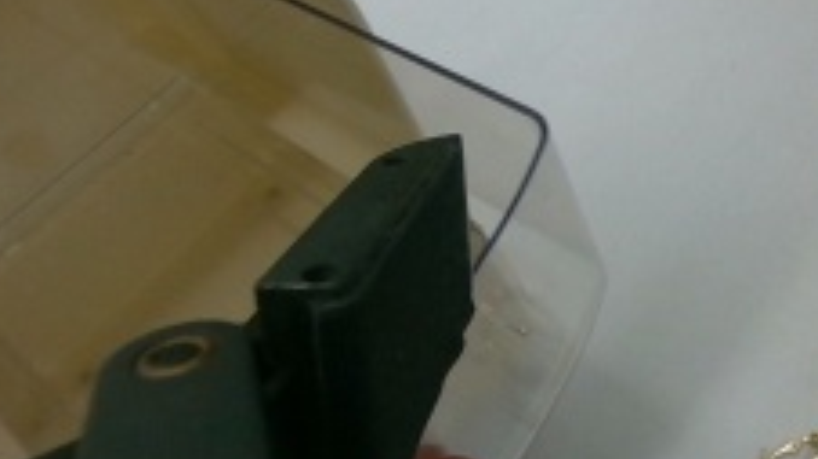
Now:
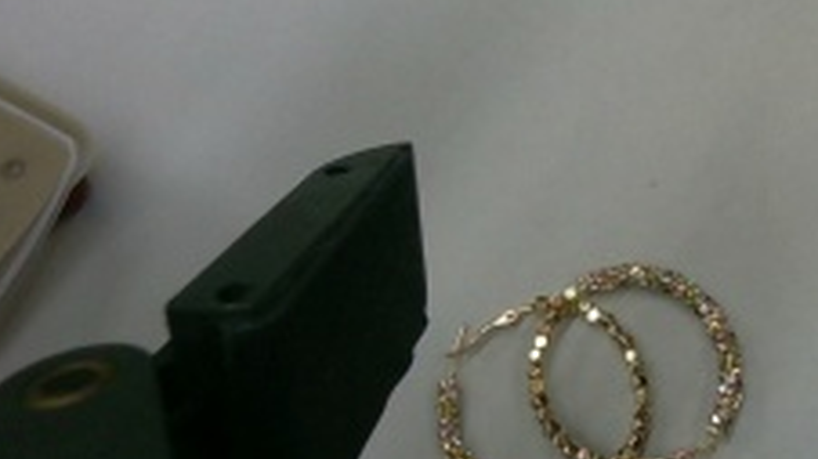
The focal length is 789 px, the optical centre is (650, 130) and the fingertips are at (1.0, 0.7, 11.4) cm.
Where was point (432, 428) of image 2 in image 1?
out of view
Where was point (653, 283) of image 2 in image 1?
out of view
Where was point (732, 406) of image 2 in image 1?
out of view
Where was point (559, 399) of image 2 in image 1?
out of view
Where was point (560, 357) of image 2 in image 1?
out of view
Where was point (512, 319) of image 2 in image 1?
[794, 448]
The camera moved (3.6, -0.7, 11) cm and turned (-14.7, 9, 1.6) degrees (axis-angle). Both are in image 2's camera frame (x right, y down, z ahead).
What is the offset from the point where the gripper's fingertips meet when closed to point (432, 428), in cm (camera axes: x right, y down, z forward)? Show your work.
In image 1: out of view, so can't triangulate
Depth ≈ 16.0 cm
Right of the camera = (x - centre x) × depth / focal length = (432 - 650) × 16.0 / 789 = -4.4 cm
Down from the camera = (y - centre y) × depth / focal length = (428 - 130) × 16.0 / 789 = 6.0 cm
From the fingertips = (right, down, depth) - fingertips = (-4.4, 6.0, 16.0) - (1.0, 0.7, 11.4) = (-5.4, 5.3, 4.6) cm
If I closed now, would that point be between the fingertips? no
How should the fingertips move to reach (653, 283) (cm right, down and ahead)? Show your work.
In image 1: out of view, so can't triangulate
Depth ≈ 17.0 cm
Right of the camera = (x - centre x) × depth / focal length = (653 - 650) × 17.0 / 789 = 0.1 cm
Down from the camera = (y - centre y) × depth / focal length = (283 - 130) × 17.0 / 789 = 3.3 cm
From the fingertips = (right, down, depth) - fingertips = (0.1, 3.3, 17.0) - (1.0, 0.7, 11.4) = (-0.9, 2.6, 5.6) cm
If I closed now, would that point be between the fingertips? no
